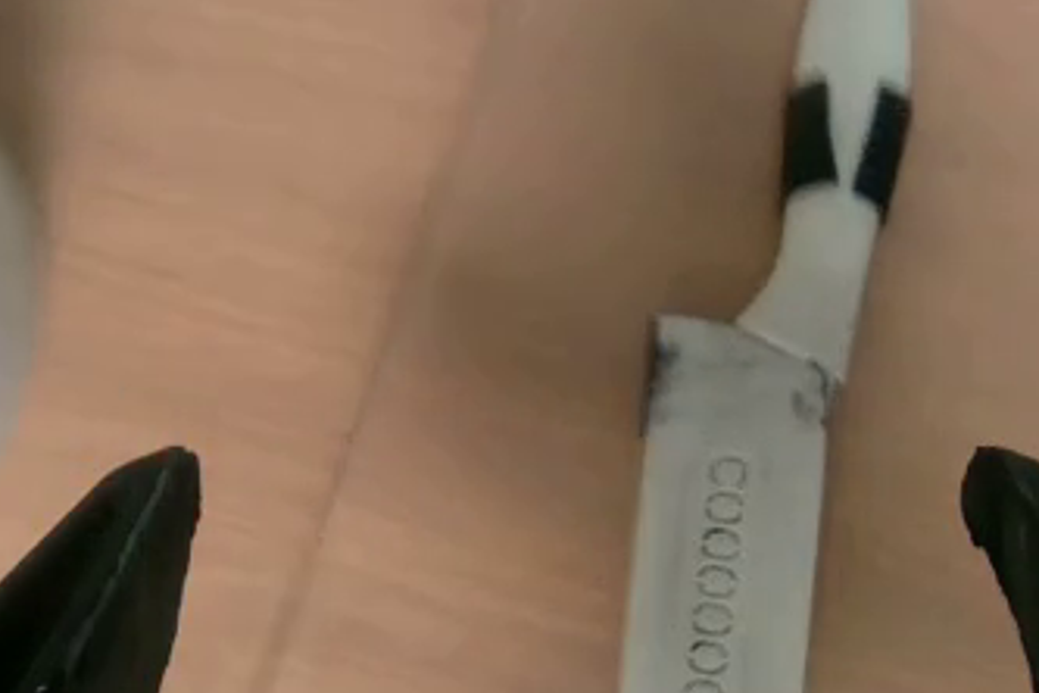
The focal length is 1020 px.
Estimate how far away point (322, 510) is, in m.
0.267
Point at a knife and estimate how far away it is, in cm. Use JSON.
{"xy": [744, 376], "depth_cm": 25.5}
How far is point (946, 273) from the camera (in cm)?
26.8
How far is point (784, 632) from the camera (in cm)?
23.9
